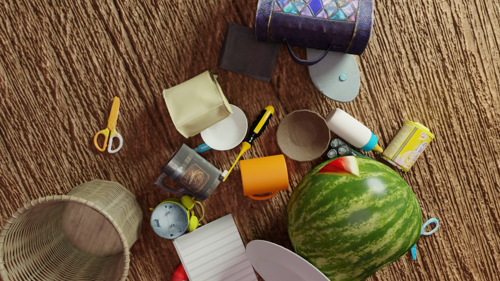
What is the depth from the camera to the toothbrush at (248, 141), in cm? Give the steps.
Edges: (272, 106), (222, 181)
Real span across the line of sight ≈ 19.3 cm
Apparent span = √((272 − 222)² + (181 − 106)²) = 90 px
Focal length ≈ 360 px
Depth = focal length × real span / apparent span = 360 × 19.3 / 90 = 77.2 cm
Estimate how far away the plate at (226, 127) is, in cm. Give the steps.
Edges: (208, 146), (243, 112)
Real span across the line of sight ≈ 10.5 cm
Apparent span = √((243 − 208)² + (146 − 112)²) = 49 px
Depth = focal length × real span / apparent span = 360 × 10.5 / 49 = 77.1 cm
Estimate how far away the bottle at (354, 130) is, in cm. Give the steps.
Edges: (328, 114), (382, 152)
Real span across the line of sight ≈ 14.6 cm
Apparent span = √((382 − 328)² + (152 − 114)²) = 66 px
Depth = focal length × real span / apparent span = 360 × 14.6 / 66 = 79.6 cm
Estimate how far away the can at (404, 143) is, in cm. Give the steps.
Edges: (423, 125), (393, 165)
Real span across the line of sight ≈ 11.0 cm
Apparent span = √((423 − 393)² + (165 − 125)²) = 50 px
Depth = focal length × real span / apparent span = 360 × 11.0 / 50 = 79.2 cm
